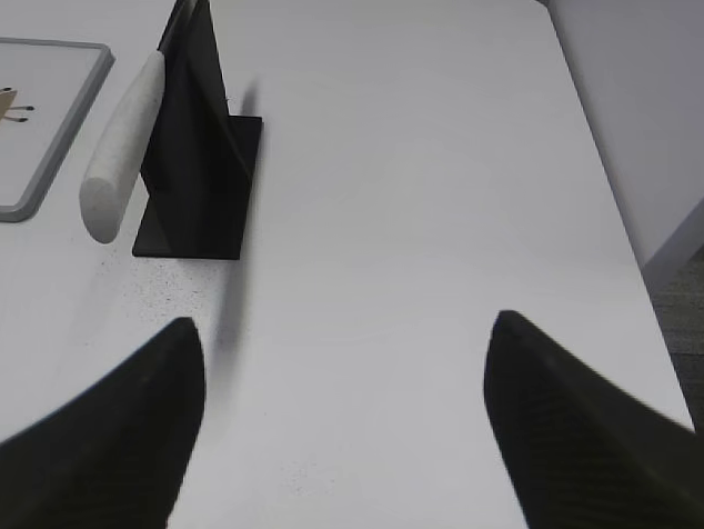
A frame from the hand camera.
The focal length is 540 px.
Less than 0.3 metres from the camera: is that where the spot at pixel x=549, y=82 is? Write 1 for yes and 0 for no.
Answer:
0
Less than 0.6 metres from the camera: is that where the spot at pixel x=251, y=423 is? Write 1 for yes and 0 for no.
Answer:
1
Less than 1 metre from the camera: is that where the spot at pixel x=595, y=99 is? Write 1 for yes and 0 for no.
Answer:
1
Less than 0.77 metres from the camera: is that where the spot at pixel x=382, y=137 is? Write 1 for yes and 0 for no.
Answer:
1
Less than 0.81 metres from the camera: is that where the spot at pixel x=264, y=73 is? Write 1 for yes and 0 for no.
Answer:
1
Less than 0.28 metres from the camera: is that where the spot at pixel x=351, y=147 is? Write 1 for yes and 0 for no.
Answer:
0
